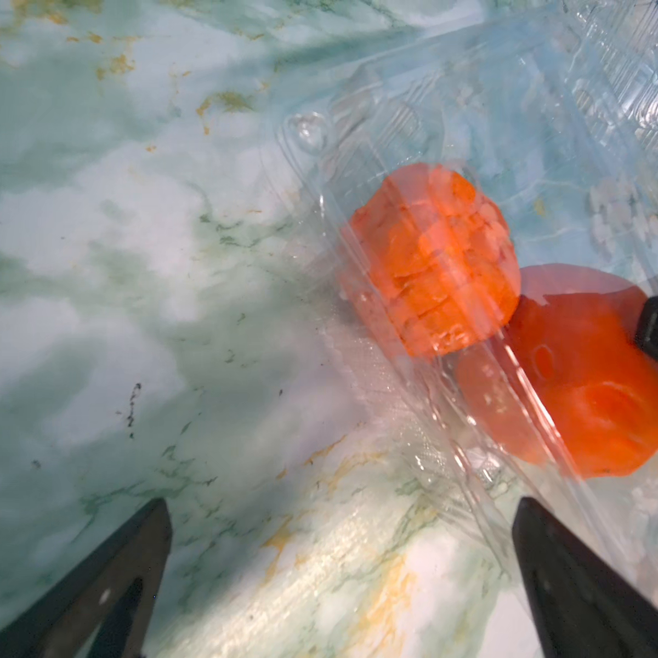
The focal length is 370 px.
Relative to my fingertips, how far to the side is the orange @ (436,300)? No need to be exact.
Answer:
right by 32 mm
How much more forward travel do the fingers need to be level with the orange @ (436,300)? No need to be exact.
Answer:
~44 mm
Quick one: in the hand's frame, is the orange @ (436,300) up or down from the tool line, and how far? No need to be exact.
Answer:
up by 37 mm
